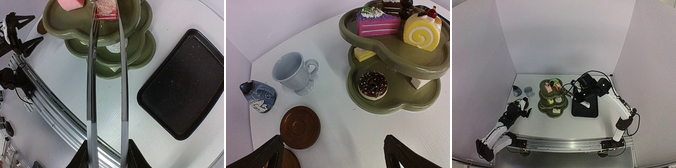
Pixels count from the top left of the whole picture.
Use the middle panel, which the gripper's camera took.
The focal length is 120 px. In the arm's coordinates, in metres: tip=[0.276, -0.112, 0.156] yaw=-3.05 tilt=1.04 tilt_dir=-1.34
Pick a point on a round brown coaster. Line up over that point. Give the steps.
Round brown coaster: at (300, 126)
Where the gripper would land: (351, 148)
Gap right in the picture ≈ -0.119 m
Gap up in the picture ≈ 0.048 m
Picture right, in the arm's axes = (cos(yaw), sin(yaw)) = (cos(-3.05), sin(-3.05)) = (-0.996, -0.091)
Picture up, in the arm's axes = (-sin(yaw), cos(yaw)) = (0.091, -0.996)
Move = gap right × picture right + gap up × picture up = -0.119 × (-0.996, -0.091) + 0.048 × (0.091, -0.996) = (0.123, -0.037) m
Goal = tip + move = (0.276, -0.112) + (0.123, -0.037) = (0.399, -0.149) m
Length of the move = √(0.123² + (-0.037)²) = 0.128 m
Already lined up (within 0.02 m)? 0.128 ≥ 0.02, so no
